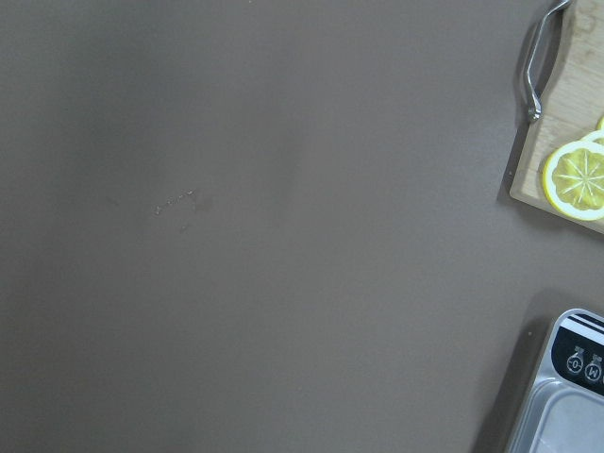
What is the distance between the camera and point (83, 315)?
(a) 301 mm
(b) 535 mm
(a) 301 mm
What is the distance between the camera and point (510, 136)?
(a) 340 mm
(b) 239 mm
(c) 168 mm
(a) 340 mm
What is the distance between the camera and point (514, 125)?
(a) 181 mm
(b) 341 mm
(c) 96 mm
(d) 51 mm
(b) 341 mm
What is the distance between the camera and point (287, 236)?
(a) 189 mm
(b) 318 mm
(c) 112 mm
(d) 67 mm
(b) 318 mm
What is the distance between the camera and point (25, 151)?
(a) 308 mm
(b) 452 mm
(a) 308 mm
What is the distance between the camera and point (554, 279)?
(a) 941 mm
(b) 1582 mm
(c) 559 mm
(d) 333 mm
(d) 333 mm
